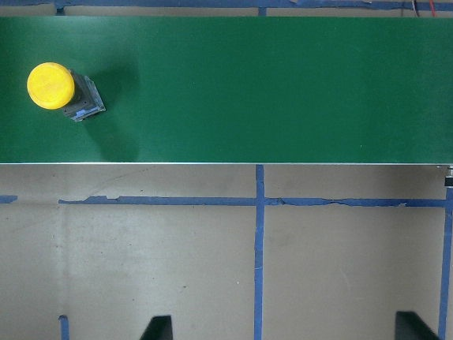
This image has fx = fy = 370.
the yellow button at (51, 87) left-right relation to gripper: left
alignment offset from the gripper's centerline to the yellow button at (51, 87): 184 millimeters left; 127 millimeters up
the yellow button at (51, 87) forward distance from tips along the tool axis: 165 millimeters
